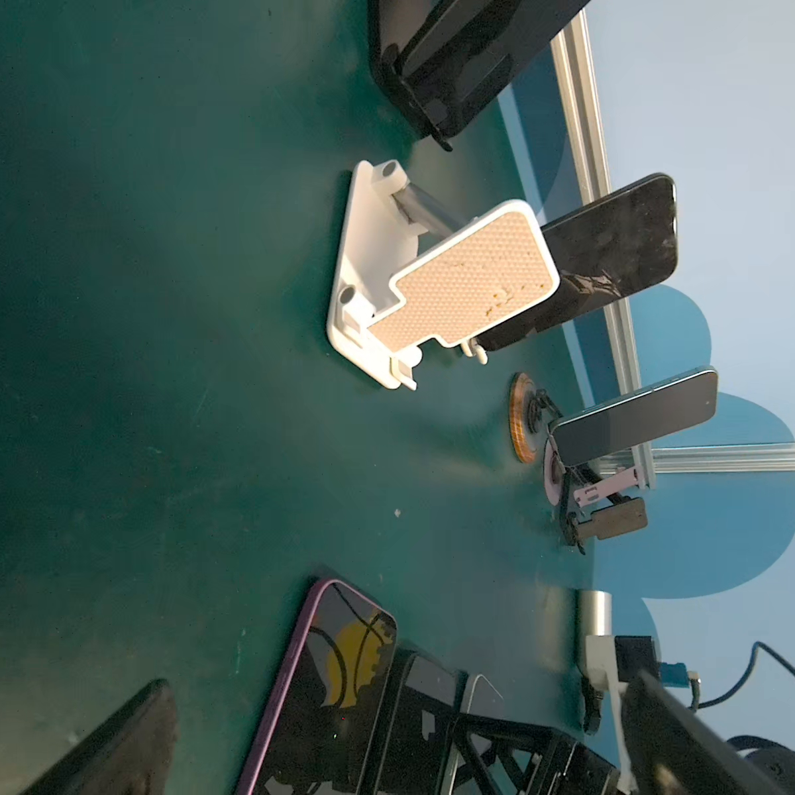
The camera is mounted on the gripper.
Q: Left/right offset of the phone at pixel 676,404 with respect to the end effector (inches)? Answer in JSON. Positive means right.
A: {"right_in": 10.0}
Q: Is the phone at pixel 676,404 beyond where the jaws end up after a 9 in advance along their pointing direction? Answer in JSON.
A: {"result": true}
